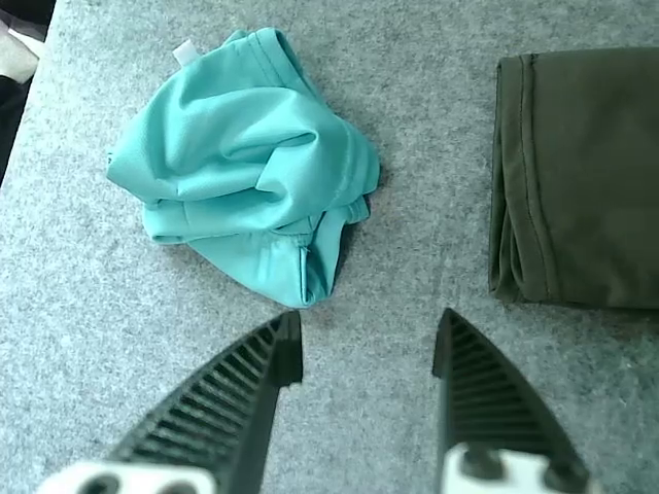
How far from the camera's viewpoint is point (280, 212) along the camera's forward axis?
0.896 feet

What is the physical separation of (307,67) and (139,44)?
0.151 metres

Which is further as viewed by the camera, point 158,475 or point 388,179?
point 388,179

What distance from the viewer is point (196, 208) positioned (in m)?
0.301

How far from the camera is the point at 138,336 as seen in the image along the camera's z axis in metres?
0.338

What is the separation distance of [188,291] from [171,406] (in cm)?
24.8

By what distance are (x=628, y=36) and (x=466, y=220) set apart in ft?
0.480

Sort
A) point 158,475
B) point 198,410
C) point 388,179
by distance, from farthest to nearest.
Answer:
1. point 388,179
2. point 198,410
3. point 158,475

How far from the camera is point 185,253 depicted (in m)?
0.338

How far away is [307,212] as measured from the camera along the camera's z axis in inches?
10.81

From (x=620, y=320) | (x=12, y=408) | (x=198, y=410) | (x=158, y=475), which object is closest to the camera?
(x=158, y=475)

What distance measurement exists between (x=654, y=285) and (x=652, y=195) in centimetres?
5.0

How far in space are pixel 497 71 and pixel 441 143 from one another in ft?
0.180

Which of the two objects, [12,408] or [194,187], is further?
[12,408]

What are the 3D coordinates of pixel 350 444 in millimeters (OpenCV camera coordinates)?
(14, 120, 286)

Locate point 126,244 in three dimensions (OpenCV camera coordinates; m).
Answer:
(-0.153, -0.003, 0.353)

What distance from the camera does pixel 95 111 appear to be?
1.256 ft

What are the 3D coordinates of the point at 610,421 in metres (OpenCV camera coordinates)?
(0.152, 0.093, 0.251)

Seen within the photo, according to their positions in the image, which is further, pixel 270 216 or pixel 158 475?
pixel 270 216

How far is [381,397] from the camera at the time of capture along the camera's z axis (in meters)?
0.285

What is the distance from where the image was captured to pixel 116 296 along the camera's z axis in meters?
0.348

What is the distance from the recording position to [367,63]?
1.063 ft

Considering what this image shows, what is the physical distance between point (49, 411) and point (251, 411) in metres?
0.331
